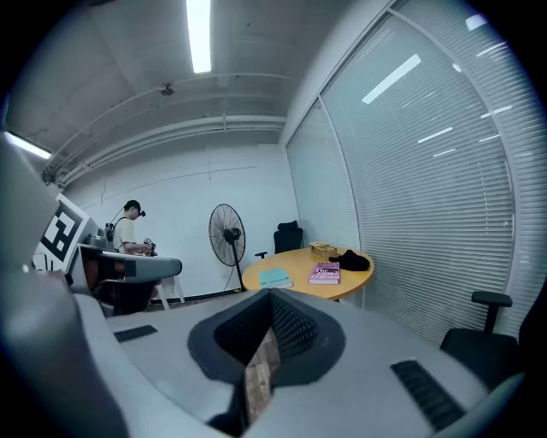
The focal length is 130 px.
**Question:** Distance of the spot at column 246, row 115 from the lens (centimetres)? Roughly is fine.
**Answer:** 157 centimetres.

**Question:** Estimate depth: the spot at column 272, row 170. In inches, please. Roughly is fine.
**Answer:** 86 inches.

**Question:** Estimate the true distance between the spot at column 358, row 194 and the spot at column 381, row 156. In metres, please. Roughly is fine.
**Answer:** 0.36 metres.

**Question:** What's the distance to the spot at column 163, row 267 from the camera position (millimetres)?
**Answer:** 124 millimetres.

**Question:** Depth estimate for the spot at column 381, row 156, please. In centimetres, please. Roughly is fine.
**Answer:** 68 centimetres.

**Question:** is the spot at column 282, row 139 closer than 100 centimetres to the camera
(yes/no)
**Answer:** No.

